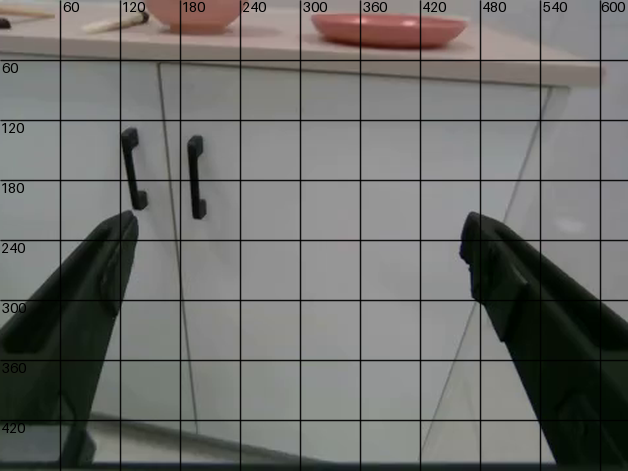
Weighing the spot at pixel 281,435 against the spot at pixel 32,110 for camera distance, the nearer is the spot at pixel 32,110.
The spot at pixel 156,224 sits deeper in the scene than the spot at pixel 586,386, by 0.471 meters.
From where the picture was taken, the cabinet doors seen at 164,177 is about 0.511 meters away.
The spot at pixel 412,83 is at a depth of 0.426 meters.
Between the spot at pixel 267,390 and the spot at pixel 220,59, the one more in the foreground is the spot at pixel 220,59.
